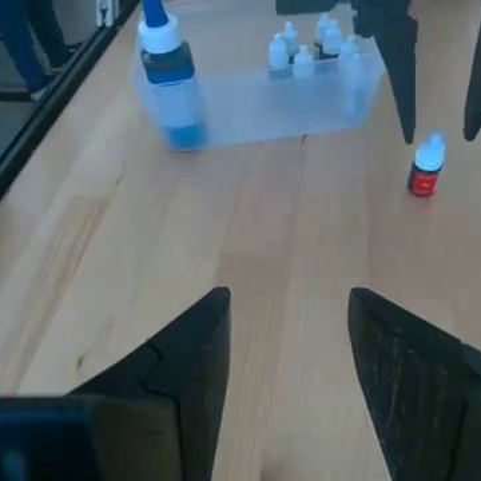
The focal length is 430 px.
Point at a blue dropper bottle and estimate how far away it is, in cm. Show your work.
Position in the image: (167, 58)
Endpoints: (149, 79), (194, 68)
Span in pixels = √((194 − 149)² + (79 − 68)²) = 46 px
Physical span ≈ 3.2 cm
Depth = focal length × physical span / span in pixels = 430 × 3.2 / 46 = 29.9 cm
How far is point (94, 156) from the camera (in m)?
0.360
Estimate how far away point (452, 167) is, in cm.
31.1
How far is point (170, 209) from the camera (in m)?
0.314
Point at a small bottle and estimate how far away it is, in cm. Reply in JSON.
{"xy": [277, 51], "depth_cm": 35.8}
